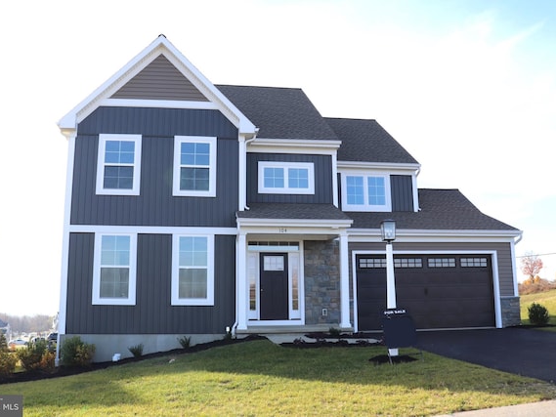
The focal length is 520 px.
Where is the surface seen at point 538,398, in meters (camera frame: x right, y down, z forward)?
(3.70, 2.70, 7.46)

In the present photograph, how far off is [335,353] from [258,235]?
15.1ft

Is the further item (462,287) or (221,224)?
(462,287)

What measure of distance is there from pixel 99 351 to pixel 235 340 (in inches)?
146

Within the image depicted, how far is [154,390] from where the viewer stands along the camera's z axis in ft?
28.6

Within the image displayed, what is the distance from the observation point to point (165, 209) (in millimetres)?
14254

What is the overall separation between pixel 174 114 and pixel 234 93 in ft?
15.9

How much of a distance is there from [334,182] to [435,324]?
225 inches

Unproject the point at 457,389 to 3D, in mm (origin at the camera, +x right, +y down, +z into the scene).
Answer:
(2778, 2795, 8112)

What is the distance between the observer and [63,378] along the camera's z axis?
11245mm

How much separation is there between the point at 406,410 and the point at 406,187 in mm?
12031

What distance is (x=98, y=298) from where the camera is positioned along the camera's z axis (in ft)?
44.9

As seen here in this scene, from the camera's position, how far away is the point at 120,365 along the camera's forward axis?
1207 centimetres

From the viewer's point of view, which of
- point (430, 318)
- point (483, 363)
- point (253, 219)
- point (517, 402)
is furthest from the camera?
point (430, 318)

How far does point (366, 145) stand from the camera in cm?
1908

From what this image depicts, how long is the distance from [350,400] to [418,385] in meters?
1.45

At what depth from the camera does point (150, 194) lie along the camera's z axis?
1428 cm

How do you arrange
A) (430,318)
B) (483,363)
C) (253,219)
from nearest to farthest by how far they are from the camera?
(483,363) < (253,219) < (430,318)

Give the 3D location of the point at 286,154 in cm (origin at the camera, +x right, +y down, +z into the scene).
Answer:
(27, -166, 1606)

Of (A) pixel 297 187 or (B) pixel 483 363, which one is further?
(A) pixel 297 187

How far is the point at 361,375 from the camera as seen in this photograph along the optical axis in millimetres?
9289

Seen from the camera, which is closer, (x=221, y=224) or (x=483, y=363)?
(x=483, y=363)

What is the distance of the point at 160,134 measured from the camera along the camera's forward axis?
14.5m
